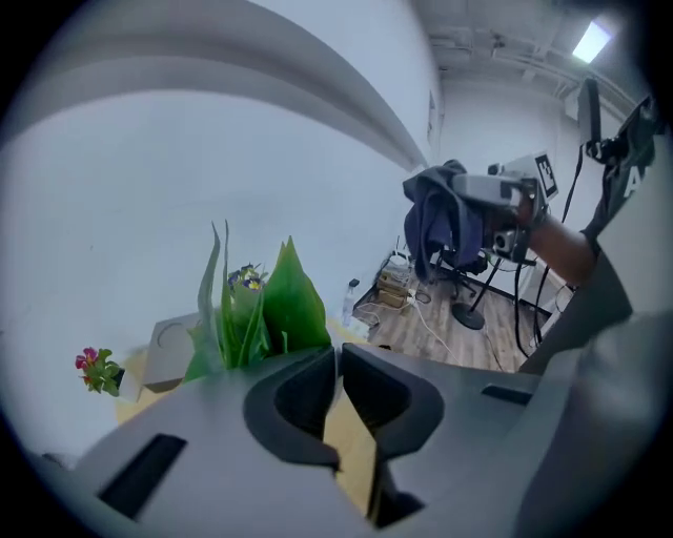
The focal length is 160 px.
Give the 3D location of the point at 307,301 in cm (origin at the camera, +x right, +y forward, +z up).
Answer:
(-2.0, 10.4, -2.1)

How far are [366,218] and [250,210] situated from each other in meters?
0.78

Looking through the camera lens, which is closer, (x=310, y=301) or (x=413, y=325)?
(x=310, y=301)

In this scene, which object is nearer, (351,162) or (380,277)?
(351,162)

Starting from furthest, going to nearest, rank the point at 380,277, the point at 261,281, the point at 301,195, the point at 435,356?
1. the point at 380,277
2. the point at 435,356
3. the point at 301,195
4. the point at 261,281

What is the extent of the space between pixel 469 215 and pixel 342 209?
70.4 centimetres

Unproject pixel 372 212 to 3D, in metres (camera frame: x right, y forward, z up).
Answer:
(0.255, 1.087, 0.406)

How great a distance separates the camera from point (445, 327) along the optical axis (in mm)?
1396

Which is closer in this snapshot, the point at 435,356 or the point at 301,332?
the point at 301,332

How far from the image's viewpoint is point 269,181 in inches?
17.25

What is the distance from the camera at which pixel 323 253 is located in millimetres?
795

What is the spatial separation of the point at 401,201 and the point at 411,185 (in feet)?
5.18

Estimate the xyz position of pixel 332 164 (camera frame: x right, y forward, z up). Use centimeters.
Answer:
(-1.9, 61.8, 45.9)

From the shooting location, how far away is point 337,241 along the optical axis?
0.85 meters

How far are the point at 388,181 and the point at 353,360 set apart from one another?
1.34 metres

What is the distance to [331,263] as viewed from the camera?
884 millimetres

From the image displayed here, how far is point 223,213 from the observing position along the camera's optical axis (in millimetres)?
366

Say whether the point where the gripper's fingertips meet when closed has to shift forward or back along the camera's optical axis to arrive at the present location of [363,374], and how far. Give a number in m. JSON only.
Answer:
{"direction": "back", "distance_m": 0.032}

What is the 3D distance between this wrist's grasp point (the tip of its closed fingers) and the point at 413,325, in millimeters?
1575

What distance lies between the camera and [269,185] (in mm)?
444

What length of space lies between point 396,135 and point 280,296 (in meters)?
1.26

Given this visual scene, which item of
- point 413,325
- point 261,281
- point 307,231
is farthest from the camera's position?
point 413,325

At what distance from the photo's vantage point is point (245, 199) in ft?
1.31

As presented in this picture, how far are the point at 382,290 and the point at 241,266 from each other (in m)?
1.45

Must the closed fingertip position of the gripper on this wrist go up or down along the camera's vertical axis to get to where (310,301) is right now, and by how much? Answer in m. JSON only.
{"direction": "up", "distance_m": 0.032}

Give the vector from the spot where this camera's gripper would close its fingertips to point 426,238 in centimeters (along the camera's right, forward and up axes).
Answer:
(9.5, 5.7, 8.9)

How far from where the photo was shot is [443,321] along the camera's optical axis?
4.806 ft
